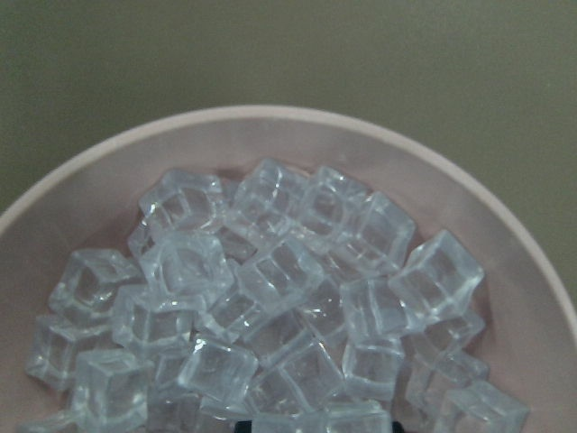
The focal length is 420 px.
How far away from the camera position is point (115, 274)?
0.546ft

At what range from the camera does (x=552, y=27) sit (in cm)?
22.4

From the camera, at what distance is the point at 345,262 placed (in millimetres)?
168

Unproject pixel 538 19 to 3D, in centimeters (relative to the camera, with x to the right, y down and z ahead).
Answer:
(13.4, -10.7, 22.3)

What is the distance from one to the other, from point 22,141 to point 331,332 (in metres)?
0.176

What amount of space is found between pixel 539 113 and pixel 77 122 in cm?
24.0

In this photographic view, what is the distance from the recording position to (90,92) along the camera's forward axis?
21.0 centimetres

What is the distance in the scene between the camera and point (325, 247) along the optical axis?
0.166 metres

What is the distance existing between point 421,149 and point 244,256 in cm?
8.1

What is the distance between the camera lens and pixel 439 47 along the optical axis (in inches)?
8.66

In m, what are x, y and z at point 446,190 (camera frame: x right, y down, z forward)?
(0.050, -0.009, 0.133)

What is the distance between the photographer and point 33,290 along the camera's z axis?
0.501ft

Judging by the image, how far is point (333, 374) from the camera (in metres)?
0.179

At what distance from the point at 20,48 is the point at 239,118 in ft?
0.507

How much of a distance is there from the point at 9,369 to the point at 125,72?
0.469 feet

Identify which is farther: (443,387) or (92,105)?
(92,105)

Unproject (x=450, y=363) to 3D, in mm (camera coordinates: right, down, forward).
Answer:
(64, 58, 167)

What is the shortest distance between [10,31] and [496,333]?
26.3 centimetres

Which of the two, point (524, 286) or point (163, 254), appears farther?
point (163, 254)

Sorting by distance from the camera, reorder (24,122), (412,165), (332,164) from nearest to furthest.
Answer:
(412,165), (332,164), (24,122)

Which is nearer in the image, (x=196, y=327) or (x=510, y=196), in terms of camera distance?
(x=196, y=327)

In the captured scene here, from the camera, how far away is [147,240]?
6.68 inches

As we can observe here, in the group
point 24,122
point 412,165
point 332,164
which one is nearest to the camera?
point 412,165
